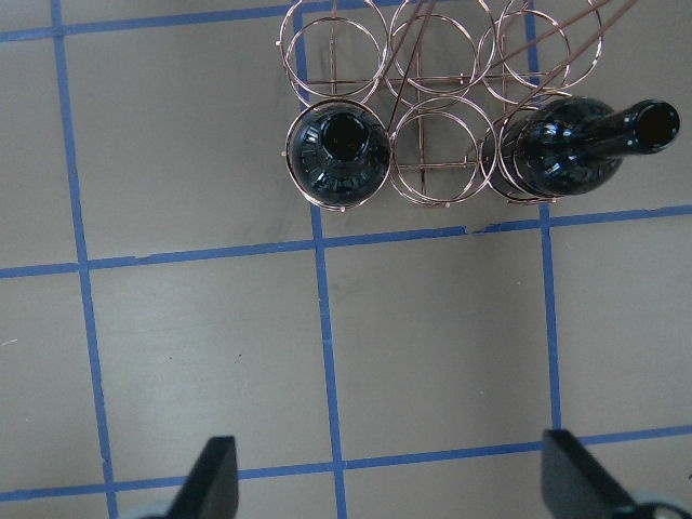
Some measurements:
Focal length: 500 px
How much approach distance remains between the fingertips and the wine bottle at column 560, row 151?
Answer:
Around 19.9 cm
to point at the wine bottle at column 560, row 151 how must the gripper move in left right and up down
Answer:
Right: 13.5 cm, up: 11.6 cm
